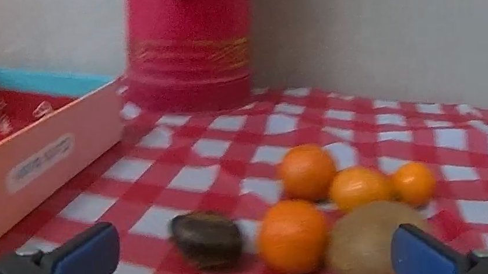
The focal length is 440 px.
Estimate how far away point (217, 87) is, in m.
0.454
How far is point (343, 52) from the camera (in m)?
0.549
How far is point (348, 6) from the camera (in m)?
0.531
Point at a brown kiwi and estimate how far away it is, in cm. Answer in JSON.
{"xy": [372, 252], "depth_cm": 19.1}
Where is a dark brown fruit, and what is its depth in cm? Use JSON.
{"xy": [209, 240], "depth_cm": 21.3}
